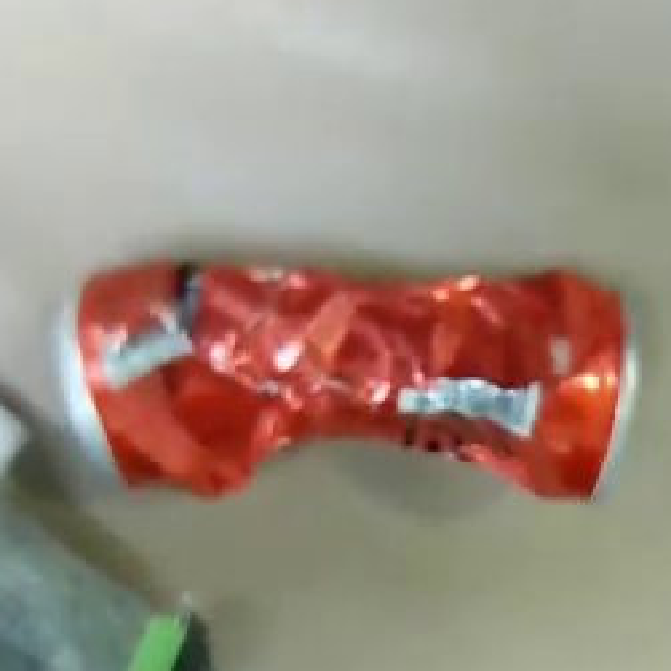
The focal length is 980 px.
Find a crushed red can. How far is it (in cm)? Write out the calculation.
Location: (201, 372)
Edge pixels: (61, 376), (633, 388)
Size in the image = sqrt((633 - 61)^2 + (388 - 376)^2) = 572 px
Real size ≈ 12.2 cm
Depth = focal length * real size / size in the image = 980 * 12.2 / 572 = 20.9 cm
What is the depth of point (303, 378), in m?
0.204
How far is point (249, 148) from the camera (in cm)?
23.1
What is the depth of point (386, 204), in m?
0.237
